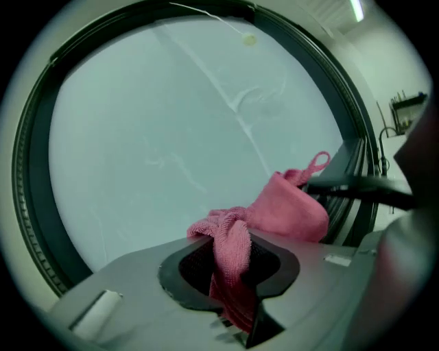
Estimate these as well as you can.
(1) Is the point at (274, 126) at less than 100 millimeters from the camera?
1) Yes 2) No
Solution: 2
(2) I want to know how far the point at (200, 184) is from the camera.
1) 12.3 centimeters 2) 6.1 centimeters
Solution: 1
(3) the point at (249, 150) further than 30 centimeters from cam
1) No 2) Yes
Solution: 1
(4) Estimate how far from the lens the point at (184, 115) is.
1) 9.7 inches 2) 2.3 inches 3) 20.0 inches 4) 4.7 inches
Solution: 4
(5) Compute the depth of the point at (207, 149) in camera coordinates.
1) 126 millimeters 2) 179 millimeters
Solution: 1
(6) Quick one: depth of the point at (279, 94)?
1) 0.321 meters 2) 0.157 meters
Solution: 2
